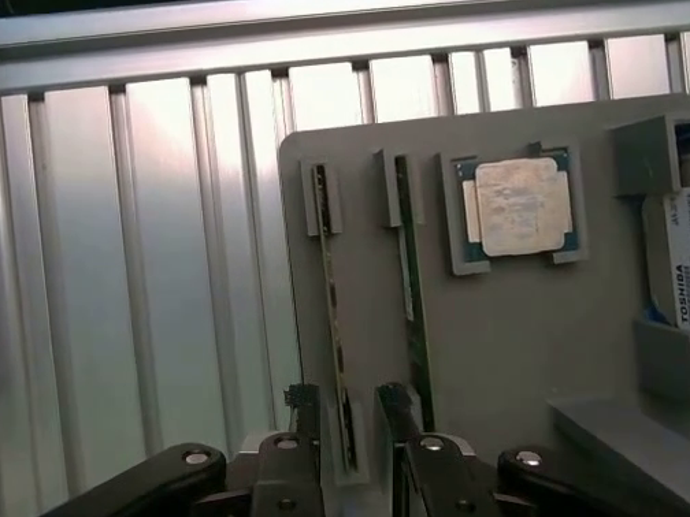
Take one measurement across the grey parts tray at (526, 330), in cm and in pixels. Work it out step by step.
Physical span: about 16.9 cm
Edges: (297, 311), (644, 272)
Apparent span = sqrt((644 - 297)^2 + (311 - 272)^2) = 349 px
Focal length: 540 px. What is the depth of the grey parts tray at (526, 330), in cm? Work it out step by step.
Distance from the camera = focal length * physical span / apparent span = 540 * 16.9 / 349 = 26.1 cm
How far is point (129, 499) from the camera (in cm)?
8.6
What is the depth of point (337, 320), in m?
0.250
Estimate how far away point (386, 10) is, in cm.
26.5
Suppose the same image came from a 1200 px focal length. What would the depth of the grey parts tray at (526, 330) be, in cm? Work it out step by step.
Distance from the camera = focal length * physical span / apparent span = 1200 * 16.9 / 349 = 58.1 cm
